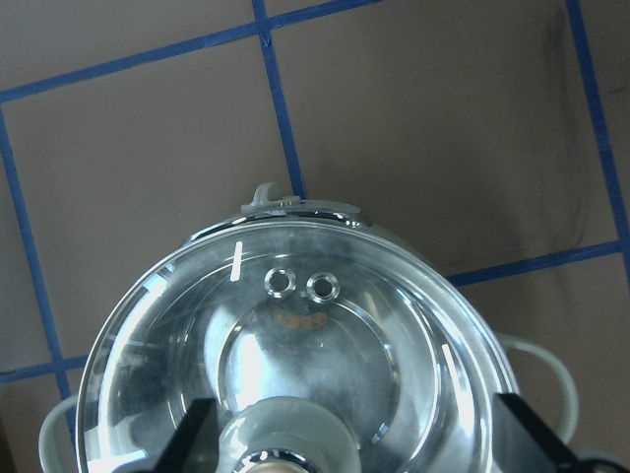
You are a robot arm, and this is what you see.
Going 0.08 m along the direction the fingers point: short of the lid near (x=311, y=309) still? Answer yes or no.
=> Yes.
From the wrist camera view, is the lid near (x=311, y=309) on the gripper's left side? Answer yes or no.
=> Yes.
